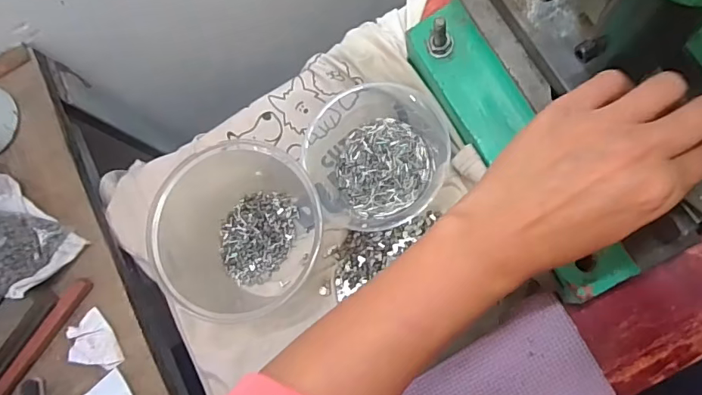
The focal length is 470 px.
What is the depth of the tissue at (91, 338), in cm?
40.7
